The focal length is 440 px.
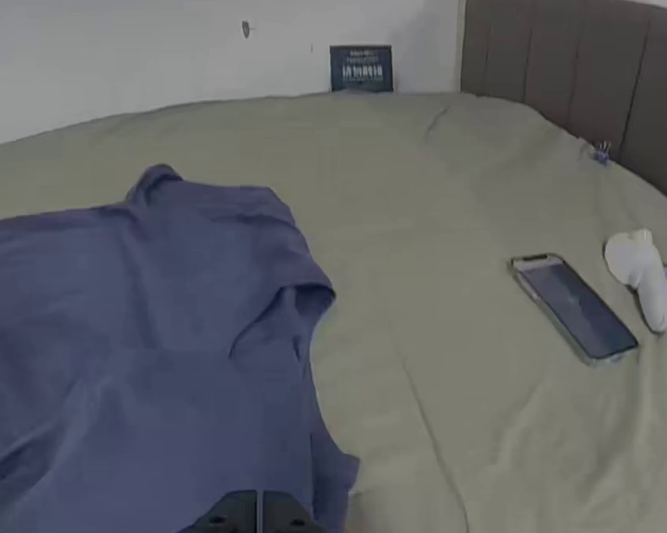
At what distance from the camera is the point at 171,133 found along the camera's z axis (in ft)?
2.68

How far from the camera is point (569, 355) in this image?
33.7cm

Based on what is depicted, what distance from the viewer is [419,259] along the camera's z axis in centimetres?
43.7

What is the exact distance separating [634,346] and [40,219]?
0.64 m

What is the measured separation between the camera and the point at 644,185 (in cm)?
56.8

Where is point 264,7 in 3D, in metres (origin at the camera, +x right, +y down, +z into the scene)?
(-0.156, -0.679, 1.026)

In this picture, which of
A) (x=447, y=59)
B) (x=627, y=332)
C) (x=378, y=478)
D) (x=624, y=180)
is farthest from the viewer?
(x=447, y=59)

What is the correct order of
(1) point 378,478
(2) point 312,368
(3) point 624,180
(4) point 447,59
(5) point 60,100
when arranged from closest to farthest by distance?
(1) point 378,478 → (2) point 312,368 → (3) point 624,180 → (5) point 60,100 → (4) point 447,59

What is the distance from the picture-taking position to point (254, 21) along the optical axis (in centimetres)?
104.1

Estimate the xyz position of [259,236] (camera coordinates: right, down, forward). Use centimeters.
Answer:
(-7.3, -3.1, 43.6)

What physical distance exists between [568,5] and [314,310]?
78.9 centimetres

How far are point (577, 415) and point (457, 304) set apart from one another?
14.1 centimetres

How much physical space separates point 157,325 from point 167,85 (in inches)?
37.55

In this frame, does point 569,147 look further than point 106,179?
Yes

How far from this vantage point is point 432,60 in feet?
3.96

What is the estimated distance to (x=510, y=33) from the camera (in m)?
0.89

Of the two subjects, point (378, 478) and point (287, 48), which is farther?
point (287, 48)

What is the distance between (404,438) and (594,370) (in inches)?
7.08

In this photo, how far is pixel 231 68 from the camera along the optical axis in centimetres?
108.9

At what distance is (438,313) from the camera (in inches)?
14.72

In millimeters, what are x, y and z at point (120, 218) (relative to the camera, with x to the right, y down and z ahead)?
(-235, -57, 453)

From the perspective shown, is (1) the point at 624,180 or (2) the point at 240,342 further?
(1) the point at 624,180

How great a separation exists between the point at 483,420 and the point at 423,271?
6.66 inches
